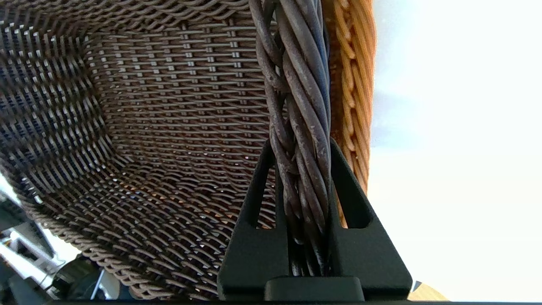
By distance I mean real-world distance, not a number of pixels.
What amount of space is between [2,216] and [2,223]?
2.5cm

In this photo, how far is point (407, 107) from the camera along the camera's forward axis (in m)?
0.246

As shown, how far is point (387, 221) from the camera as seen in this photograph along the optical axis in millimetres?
309

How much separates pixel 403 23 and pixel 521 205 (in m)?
0.189

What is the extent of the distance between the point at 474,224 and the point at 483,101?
0.123 meters

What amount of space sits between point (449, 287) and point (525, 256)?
0.085 meters

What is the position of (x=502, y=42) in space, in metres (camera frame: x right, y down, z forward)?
(0.168, -0.081, 0.197)

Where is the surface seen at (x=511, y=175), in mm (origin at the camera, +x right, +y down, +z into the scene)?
(204, 18, 231)

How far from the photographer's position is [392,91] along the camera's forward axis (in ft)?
0.809

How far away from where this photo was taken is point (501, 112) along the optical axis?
8.49 inches

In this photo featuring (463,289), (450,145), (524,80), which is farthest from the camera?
(463,289)

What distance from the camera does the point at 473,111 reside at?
8.82 inches

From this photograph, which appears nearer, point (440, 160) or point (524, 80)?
point (524, 80)

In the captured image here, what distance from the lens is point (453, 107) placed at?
229 millimetres

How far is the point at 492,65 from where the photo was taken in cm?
20.5

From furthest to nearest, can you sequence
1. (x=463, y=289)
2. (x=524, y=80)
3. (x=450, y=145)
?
(x=463, y=289) → (x=450, y=145) → (x=524, y=80)

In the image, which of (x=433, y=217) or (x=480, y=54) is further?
(x=433, y=217)

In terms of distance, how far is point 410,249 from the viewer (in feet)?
1.020

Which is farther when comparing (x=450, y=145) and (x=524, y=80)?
(x=450, y=145)

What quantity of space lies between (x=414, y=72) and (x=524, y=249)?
19.5cm

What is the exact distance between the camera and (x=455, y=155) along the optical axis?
0.803ft

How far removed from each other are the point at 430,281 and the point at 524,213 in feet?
0.427

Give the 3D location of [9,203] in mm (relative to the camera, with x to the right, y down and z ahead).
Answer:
(-844, 156, 875)
